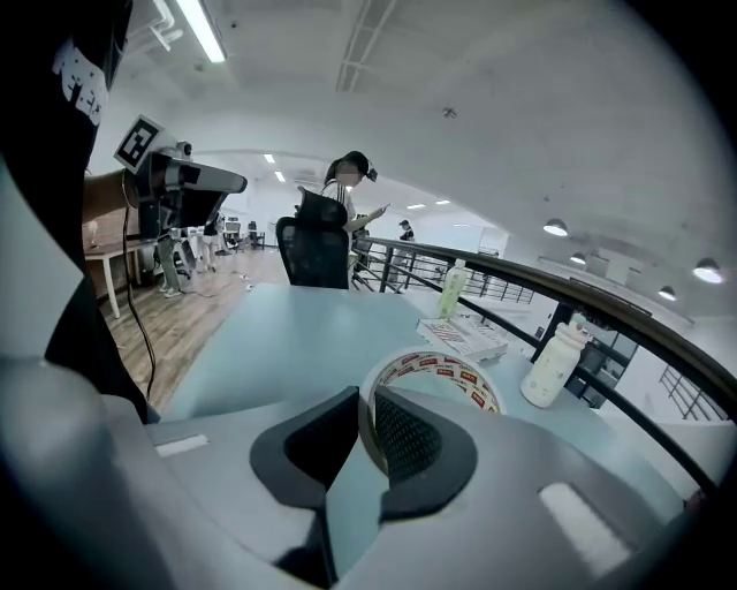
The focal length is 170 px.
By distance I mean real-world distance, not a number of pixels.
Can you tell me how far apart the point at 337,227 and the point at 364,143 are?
8.340ft

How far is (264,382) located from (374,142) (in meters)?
3.425

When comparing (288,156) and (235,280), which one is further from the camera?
(235,280)

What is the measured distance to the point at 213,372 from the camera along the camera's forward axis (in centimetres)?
21.0

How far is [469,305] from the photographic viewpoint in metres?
0.774

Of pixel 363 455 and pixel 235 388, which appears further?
pixel 235 388

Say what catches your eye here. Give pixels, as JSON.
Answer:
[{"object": "tape roll", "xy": [443, 371]}]

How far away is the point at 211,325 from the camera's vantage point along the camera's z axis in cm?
144.0

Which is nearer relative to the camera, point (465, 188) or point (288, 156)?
point (288, 156)

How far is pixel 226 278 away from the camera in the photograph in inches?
106.81

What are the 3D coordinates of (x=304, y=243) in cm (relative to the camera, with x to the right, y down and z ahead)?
(-27.8, -24.3, 71.9)

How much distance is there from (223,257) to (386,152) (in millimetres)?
4846

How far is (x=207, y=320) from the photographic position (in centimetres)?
148.8

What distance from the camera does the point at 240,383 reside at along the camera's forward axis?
212 millimetres

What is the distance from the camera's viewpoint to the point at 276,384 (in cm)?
23.1

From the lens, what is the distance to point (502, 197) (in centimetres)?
318.4

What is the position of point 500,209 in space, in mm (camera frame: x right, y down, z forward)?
(3230, -2209, 3389)

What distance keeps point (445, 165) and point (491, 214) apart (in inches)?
70.50
